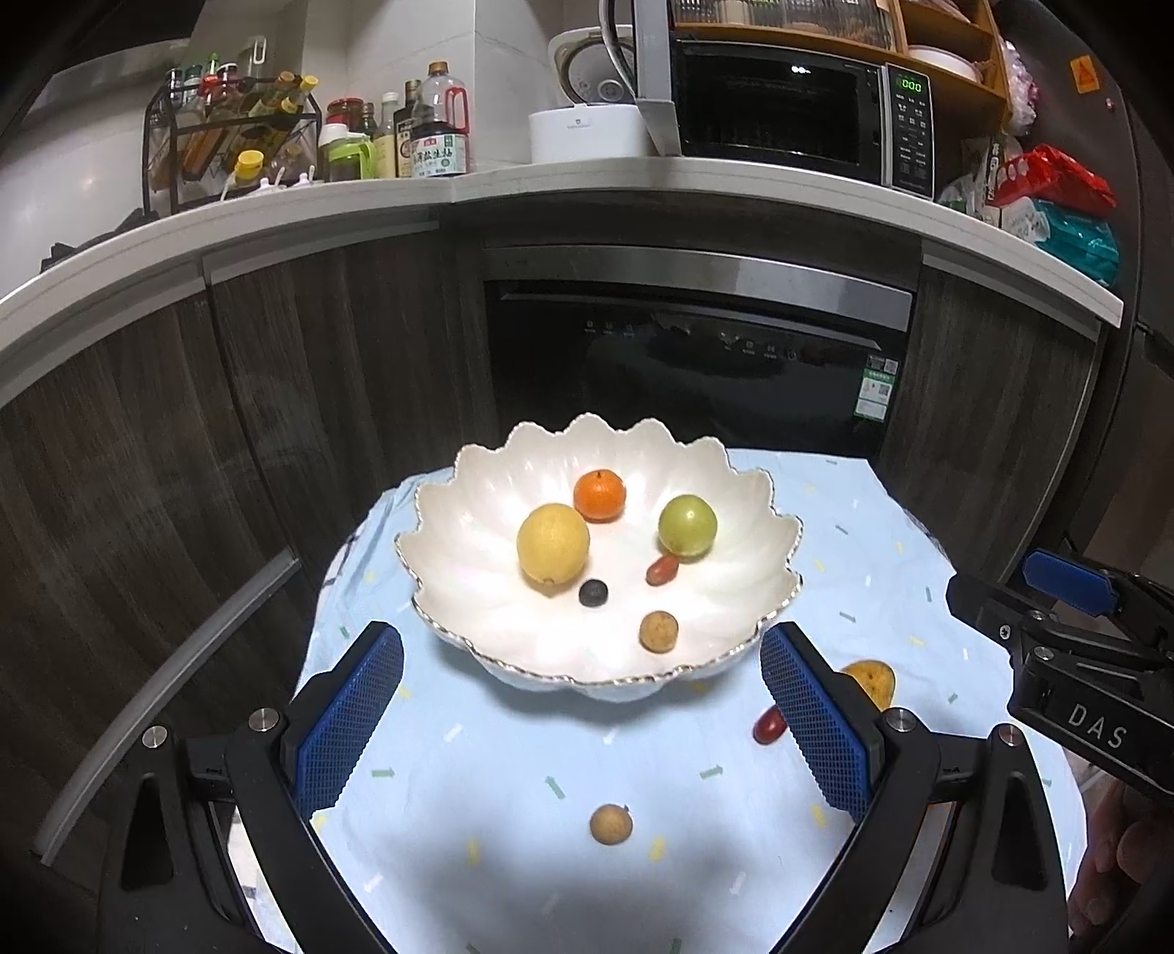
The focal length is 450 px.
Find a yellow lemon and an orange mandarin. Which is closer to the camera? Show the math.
Yellow lemon: at (552, 544), depth ~ 30.9 cm
Orange mandarin: at (600, 496), depth ~ 38.1 cm
Comparison: 30.9 < 38.1
Closer to the camera: yellow lemon
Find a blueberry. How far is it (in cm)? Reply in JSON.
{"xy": [593, 593], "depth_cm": 31.6}
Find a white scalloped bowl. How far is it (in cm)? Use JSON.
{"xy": [756, 507], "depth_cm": 34.1}
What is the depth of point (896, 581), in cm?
32.0
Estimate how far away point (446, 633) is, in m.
0.233
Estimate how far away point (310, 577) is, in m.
0.486
